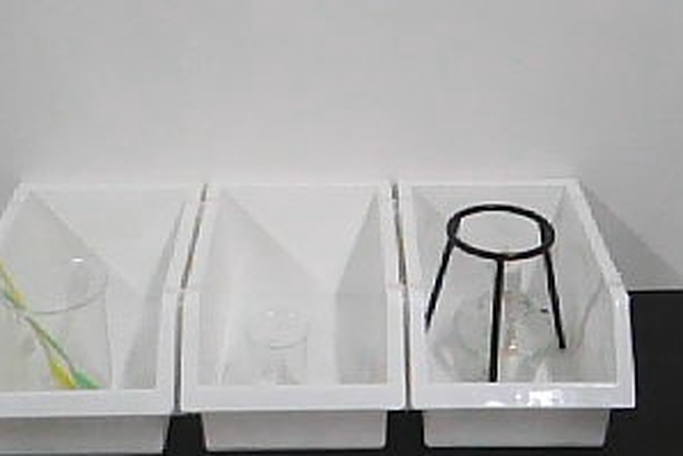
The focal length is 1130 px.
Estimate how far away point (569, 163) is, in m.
0.953
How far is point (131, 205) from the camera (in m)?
0.944
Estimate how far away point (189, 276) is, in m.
0.817
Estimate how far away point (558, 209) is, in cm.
94.7
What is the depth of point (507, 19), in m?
0.900
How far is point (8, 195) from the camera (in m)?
0.950
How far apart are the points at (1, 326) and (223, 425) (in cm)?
18.7
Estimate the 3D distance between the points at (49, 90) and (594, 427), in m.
0.499
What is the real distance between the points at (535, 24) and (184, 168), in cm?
31.2
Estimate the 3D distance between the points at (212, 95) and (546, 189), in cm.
29.0
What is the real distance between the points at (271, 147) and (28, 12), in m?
0.221
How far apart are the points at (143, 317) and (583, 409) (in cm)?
38.9
